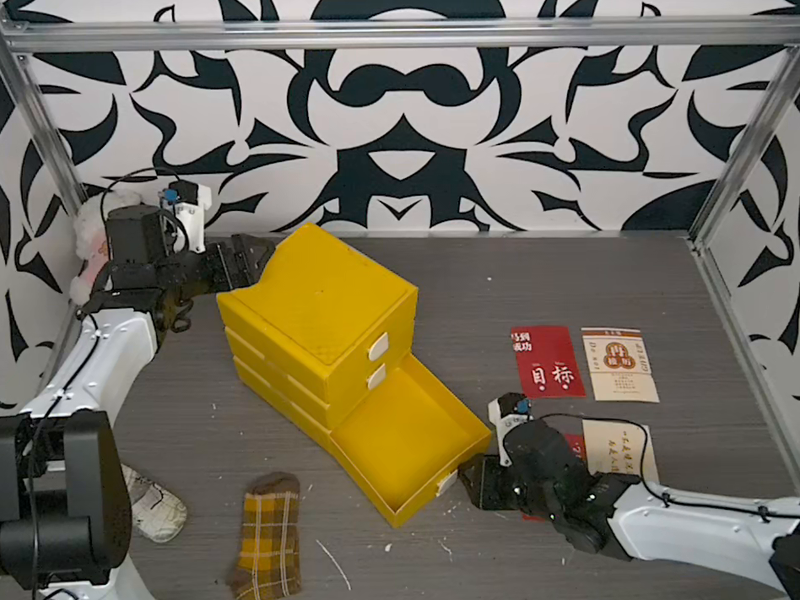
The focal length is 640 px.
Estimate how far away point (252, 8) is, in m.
0.93
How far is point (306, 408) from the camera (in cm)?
90.3
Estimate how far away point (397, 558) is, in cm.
85.7
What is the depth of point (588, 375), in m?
1.03
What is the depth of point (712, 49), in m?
0.98
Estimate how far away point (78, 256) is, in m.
1.18
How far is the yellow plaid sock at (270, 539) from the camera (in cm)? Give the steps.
Edges: (239, 540), (302, 538)
True span: about 8.4 cm
Span in pixels = sqrt((302 - 239)^2 + (540 - 538)^2) = 63 px
Distance = focal length * true span / span in pixels = 640 * 8.4 / 63 = 85.3 cm
